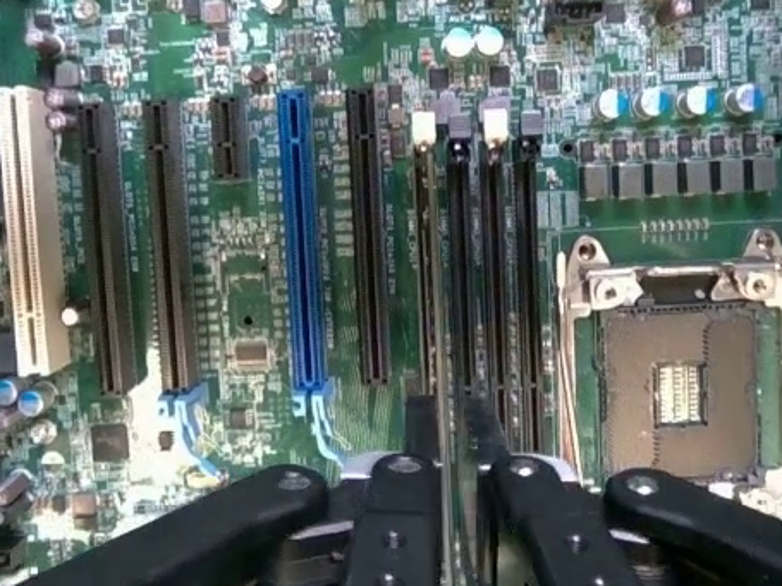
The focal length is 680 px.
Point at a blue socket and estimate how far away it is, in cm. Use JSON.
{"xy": [298, 241], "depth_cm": 20.4}
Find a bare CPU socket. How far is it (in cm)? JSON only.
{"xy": [683, 372], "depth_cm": 21.2}
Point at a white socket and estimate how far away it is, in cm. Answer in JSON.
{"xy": [26, 234], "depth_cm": 19.6}
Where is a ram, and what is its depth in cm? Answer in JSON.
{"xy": [430, 303], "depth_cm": 21.0}
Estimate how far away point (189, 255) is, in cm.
21.1
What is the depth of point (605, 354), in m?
0.21
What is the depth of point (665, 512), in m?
0.09
